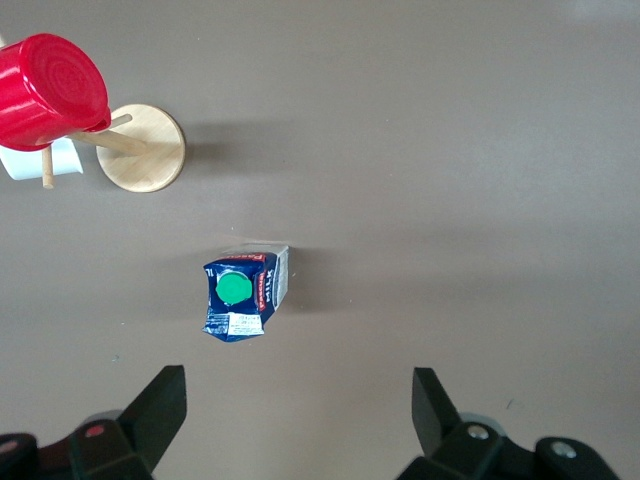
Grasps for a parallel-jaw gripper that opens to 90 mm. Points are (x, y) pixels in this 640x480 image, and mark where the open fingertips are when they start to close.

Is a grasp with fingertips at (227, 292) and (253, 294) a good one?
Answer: No

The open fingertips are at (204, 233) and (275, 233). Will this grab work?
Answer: No

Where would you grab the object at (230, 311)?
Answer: [[205, 293], [275, 293]]

